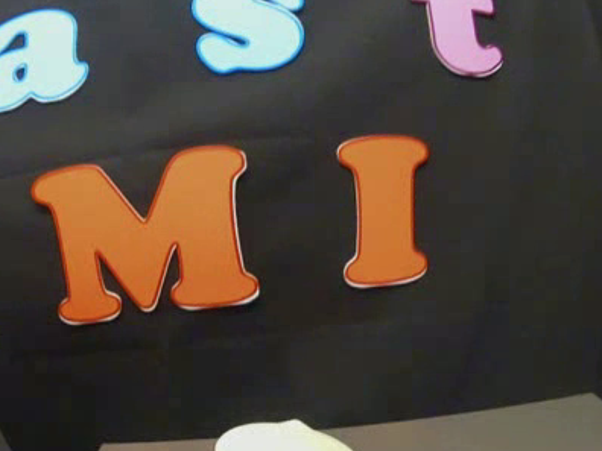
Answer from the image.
Question: Need depth of the spot at (411, 58) from the camera. Answer in cm.
Answer: 94.0 centimeters.

Question: What depth would a depth sensor at the camera report for the spot at (478, 126), in cm?
Answer: 97.0 centimeters.

Question: Relative to the camera, is the spot at (437, 319) farther off than the spot at (134, 8)?
Answer: Yes.

